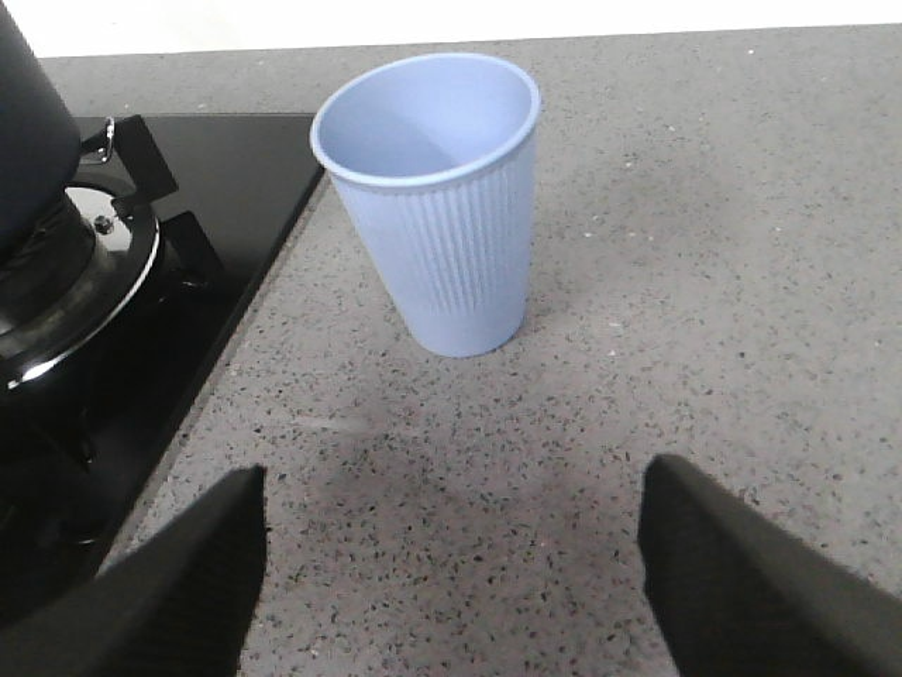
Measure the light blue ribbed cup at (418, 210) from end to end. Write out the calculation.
True span ≈ 11.3 cm
Endpoints: (411, 331), (429, 55)
Apparent span = √((429 − 411)² + (331 − 55)²) = 277 px
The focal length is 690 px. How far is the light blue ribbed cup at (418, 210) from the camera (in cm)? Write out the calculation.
Depth = focal length × true span / apparent span = 690 × 11.3 / 277 = 28.1 cm
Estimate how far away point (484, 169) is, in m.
0.222
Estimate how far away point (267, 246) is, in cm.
37.3
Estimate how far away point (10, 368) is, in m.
0.328
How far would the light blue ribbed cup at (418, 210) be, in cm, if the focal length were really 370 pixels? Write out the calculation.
Depth = focal length × true span / apparent span = 370 × 11.3 / 277 = 15.1 cm
